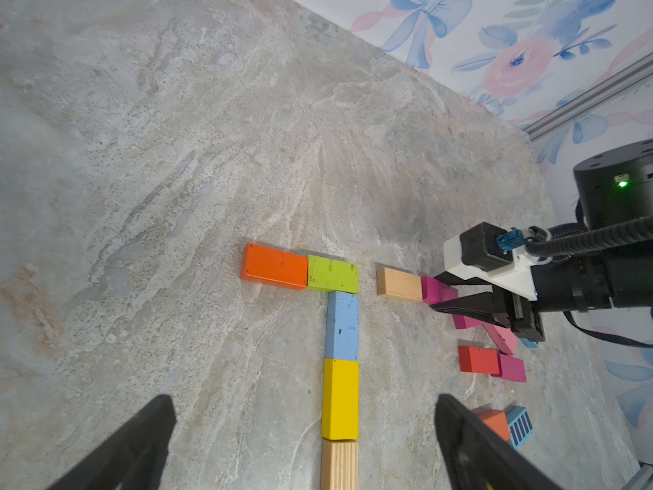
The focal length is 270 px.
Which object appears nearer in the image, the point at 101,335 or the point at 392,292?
the point at 101,335

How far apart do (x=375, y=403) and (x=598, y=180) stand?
259 millimetres

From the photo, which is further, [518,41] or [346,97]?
[518,41]

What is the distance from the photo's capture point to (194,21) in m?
0.290

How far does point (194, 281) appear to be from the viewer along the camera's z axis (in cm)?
21.7

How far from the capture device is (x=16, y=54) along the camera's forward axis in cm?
19.4

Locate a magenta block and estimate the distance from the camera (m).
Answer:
(432, 288), 0.348 m

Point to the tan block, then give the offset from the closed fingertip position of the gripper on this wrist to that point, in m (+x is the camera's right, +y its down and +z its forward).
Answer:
(398,284), offset (0.089, -0.009, 0.228)

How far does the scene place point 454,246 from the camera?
0.898ft

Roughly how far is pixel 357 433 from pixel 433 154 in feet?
1.317

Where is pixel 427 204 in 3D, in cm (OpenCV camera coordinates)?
(14.7, -5.6, 42.1)

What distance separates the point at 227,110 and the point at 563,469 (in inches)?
25.03

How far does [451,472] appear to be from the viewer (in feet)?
0.285

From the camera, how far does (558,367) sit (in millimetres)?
493

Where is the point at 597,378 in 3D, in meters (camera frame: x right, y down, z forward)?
(0.511, 0.237, 0.558)

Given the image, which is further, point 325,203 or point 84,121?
point 325,203

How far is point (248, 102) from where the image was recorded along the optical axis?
0.979 feet

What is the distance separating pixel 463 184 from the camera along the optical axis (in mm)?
495

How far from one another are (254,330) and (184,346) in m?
0.055
